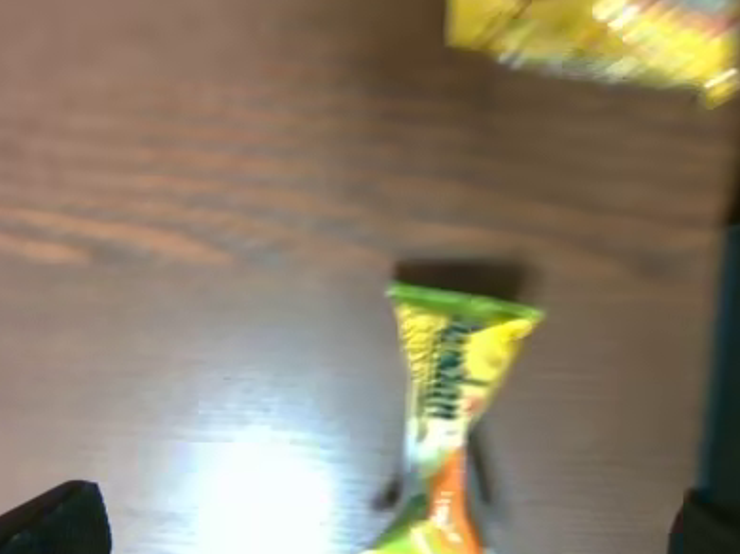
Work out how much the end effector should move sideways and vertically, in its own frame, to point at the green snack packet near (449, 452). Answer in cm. You'd move 2.3 centimeters right and 6.9 centimeters down.
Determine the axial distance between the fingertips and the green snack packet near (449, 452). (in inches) I'd say 3.8 inches.
